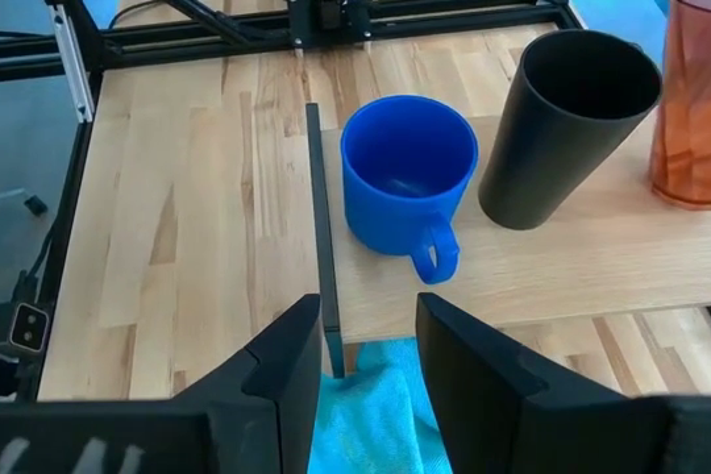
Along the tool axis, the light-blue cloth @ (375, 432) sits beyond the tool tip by 195 millimeters.
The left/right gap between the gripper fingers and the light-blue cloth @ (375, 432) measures 26 millimeters to the right.
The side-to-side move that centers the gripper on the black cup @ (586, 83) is 152 millimeters to the right.
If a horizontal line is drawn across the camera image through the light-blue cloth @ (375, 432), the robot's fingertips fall above it.
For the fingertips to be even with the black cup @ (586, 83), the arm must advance 195 millimeters.
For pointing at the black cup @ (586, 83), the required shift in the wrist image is up.
